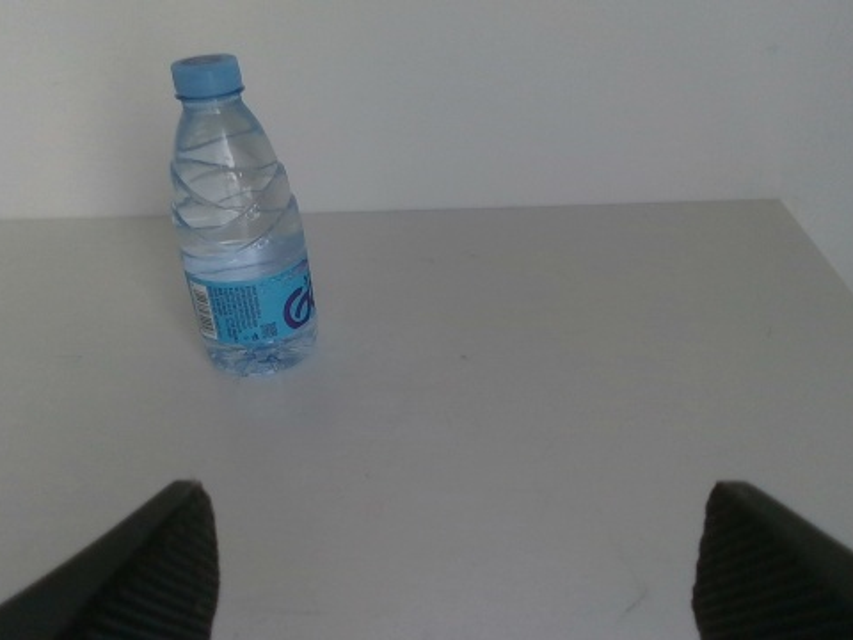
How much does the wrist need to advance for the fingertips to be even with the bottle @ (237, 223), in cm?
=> The bottle @ (237, 223): 27.8 centimetres.
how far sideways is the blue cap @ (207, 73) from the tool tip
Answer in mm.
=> 102 millimetres left, roughly.
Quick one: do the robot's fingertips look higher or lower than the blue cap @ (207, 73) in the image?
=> The robot's fingertips are lower in the image.
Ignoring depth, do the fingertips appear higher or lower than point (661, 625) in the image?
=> In the image, the fingertips appear higher than point (661, 625).
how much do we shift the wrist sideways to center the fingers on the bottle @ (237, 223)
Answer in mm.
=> Maybe 93 millimetres left.
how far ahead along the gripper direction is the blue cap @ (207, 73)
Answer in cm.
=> 27.9 centimetres.
